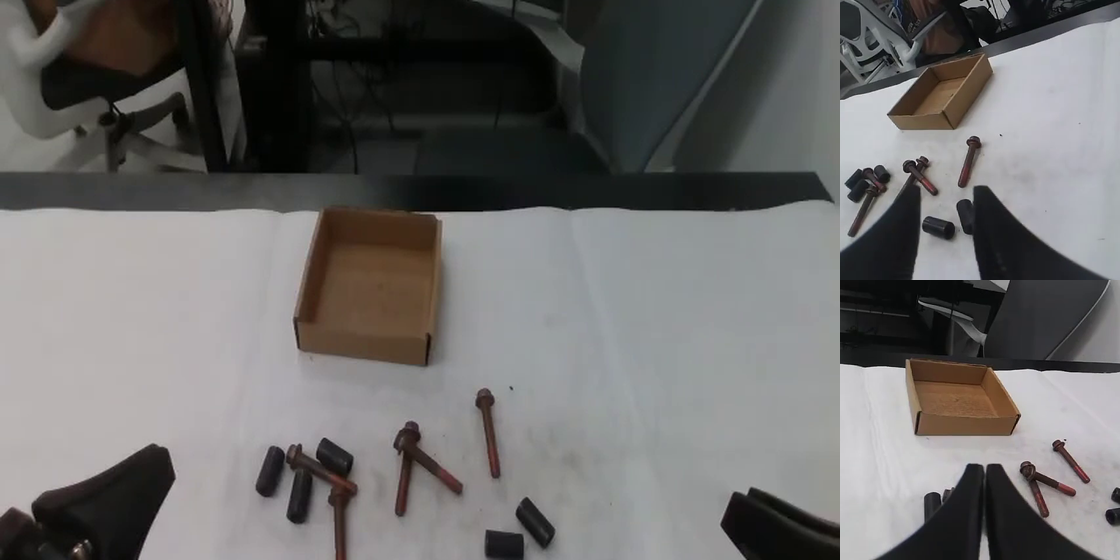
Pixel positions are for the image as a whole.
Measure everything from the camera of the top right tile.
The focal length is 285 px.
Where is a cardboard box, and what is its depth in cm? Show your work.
Position in the image: (921, 121)
Edge pixels: (914, 129), (980, 52)
Size in the image = √((980 − 914)² + (129 − 52)²) = 101 px
Physical size ≈ 18.5 cm
Distance = focal length × physical size / size in the image = 285 × 18.5 / 101 = 52.2 cm
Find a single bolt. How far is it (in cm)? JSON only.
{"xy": [967, 160], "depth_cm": 36.7}
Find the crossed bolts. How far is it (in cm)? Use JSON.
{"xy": [921, 177], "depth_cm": 38.4}
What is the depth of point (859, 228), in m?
0.39
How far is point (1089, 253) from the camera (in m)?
0.22
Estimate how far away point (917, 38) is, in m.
1.65
